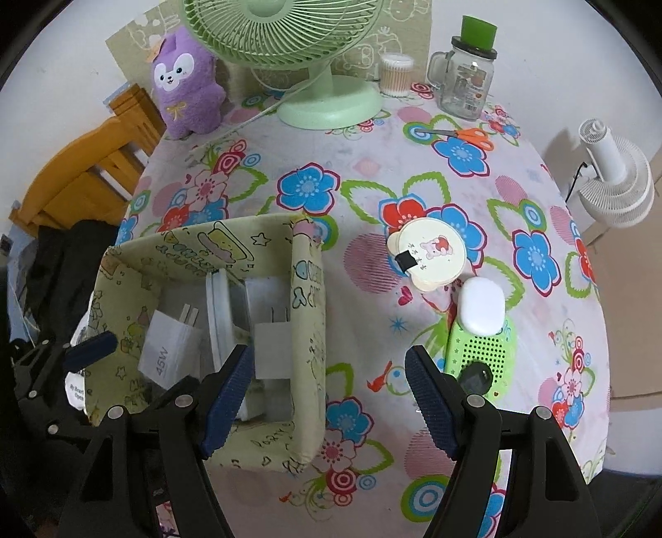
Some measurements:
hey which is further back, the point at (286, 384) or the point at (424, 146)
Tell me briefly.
The point at (424, 146) is the more distant one.

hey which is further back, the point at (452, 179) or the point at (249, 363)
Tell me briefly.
The point at (452, 179) is the more distant one.

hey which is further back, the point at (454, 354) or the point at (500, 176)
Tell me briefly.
The point at (500, 176) is the more distant one.

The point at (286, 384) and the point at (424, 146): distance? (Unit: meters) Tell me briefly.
Best guess: 0.334 meters.

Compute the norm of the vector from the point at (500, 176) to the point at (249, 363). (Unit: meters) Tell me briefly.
Straight line: 0.366 meters.

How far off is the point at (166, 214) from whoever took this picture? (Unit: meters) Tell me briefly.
Its depth is about 0.301 meters.

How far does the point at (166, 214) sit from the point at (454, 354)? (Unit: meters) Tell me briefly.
roughly 0.391 meters

